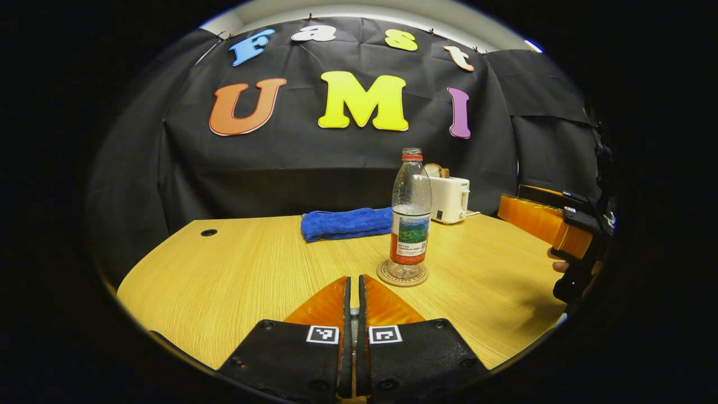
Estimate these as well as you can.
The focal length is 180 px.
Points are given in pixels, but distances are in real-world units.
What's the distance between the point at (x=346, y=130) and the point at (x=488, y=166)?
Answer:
68.1 centimeters.
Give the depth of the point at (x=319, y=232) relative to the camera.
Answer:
40.2 centimeters.
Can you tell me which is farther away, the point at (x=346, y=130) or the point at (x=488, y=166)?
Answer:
The point at (x=488, y=166).
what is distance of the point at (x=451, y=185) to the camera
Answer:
47.4 centimeters.
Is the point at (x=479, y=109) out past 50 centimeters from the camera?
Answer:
Yes.
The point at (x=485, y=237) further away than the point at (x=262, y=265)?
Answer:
Yes.
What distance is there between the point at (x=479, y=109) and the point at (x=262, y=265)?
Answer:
111.9 centimeters.
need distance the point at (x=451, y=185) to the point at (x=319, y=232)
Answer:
39.5 centimeters.
